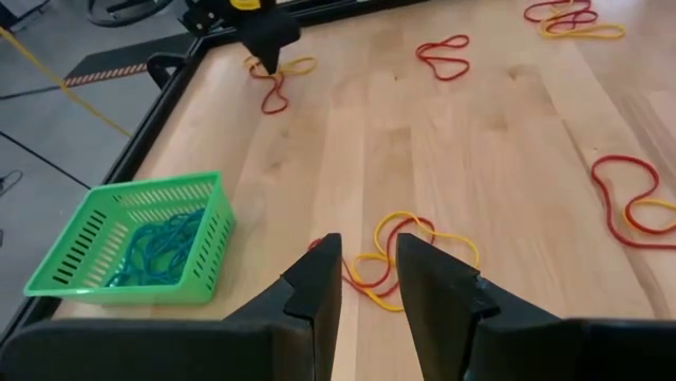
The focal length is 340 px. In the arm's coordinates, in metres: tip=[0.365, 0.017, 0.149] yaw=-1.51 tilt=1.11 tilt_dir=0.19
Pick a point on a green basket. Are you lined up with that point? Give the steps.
Green basket: pixel (125, 205)
Going straight down, the gripper lands at: (414, 380)
Offset right in the picture: about -0.268 m
Offset up in the picture: about 0.166 m
Picture right, in the arm's axes = (cos(yaw), sin(yaw)) = (cos(-1.51), sin(-1.51)) = (0.061, -0.998)
Picture up, in the arm's axes = (-sin(yaw), cos(yaw)) = (0.998, 0.061)
Move = offset right * picture right + offset up * picture up = -0.268 * (0.061, -0.998) + 0.166 * (0.998, 0.061) = (0.149, 0.278) m
New position = tip + move = (0.365, 0.017) + (0.149, 0.278) = (0.514, 0.295) m
Length of the move = sqrt(0.149^2 + 0.278^2) = 0.315 m
Lined up (within 0.02 m)? 0.315 >= 0.02, so no
